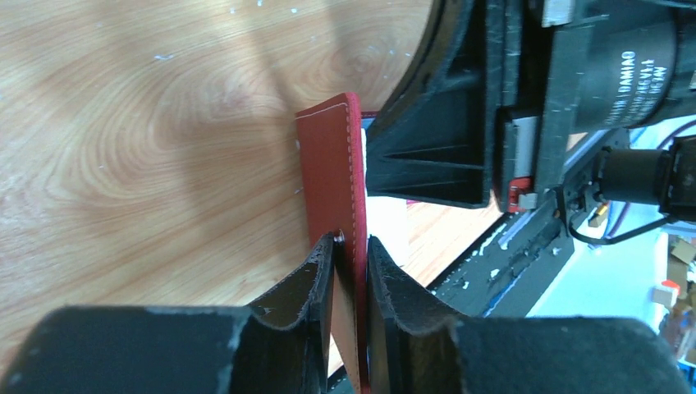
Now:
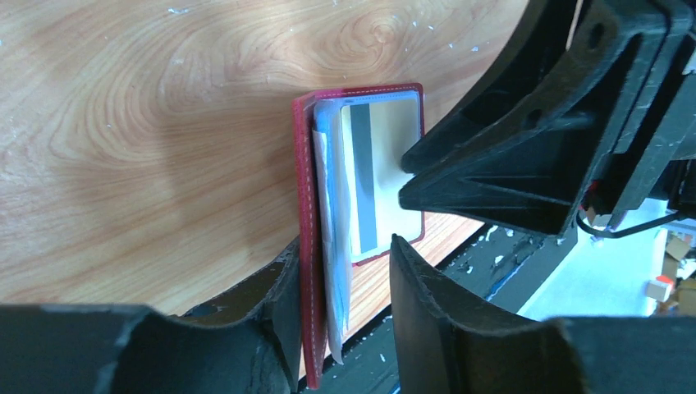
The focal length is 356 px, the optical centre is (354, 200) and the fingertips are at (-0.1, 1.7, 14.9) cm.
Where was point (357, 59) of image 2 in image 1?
[337, 89]
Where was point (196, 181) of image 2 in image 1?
[187, 214]
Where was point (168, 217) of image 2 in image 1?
[161, 250]
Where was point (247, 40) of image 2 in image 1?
[231, 78]
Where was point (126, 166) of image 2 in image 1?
[119, 203]
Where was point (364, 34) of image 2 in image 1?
[342, 65]
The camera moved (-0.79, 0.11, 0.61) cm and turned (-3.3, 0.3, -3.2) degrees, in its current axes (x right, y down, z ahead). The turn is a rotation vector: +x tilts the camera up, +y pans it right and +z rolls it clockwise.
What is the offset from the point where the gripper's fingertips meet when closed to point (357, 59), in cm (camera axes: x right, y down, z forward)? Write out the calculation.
Same point in image 1: (337, 89)
Lens distortion: small
With the camera's turn undone = (337, 89) rotated by (3.3, -0.3, 3.2) degrees = (342, 65)
Parallax in x = 342 - 357 = -15 px
Pixels from centre = 342 - 354 = -12 px
Depth = (focal length * move right - pixels from centre * move ahead) / parallax = (356 * (-0.79) - (-12) * 0.61) / (-15) = (-281.24 - (-7.32)) / (-15) = -273.92 / (-15) = 18.3 cm
Right of the camera = (x - centre x) * depth / focal length = (357 - 354) * 18.3 / 356 = 0.2 cm
Down from the camera = (y - centre y) * depth / focal length = (59 - 200) * 18.3 / 356 = -7.2 cm
From the fingertips = (right, down, depth) - fingertips = (0.2, -7.2, 18.3) - (-0.1, 1.7, 14.9) = (0.3, -8.9, 3.4) cm
Is that point where the fingertips would close? no
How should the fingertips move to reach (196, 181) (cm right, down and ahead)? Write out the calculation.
Same point in image 1: (187, 214)
Lens distortion: small
With the camera's turn undone = (187, 214) rotated by (3.3, -0.3, 3.2) degrees = (185, 184)
Parallax in x = 185 - 196 = -11 px
Pixels from centre = 185 - 354 = -169 px
Depth = (focal length * move right - pixels from centre * move ahead) / parallax = (356 * (-0.79) - (-169) * 0.61) / (-11) = (-281.24 - (-103.09)) / (-11) = -178.15 / (-11) = 16.2 cm
Right of the camera = (x - centre x) * depth / focal length = (196 - 354) * 16.2 / 356 = -7.2 cm
Down from the camera = (y - centre y) * depth / focal length = (181 - 200) * 16.2 / 356 = -0.9 cm
From the fingertips = (right, down, depth) - fingertips = (-7.2, -0.9, 16.2) - (-0.1, 1.7, 14.9) = (-7.1, -2.6, 1.3) cm
Is that point where the fingertips would close? no
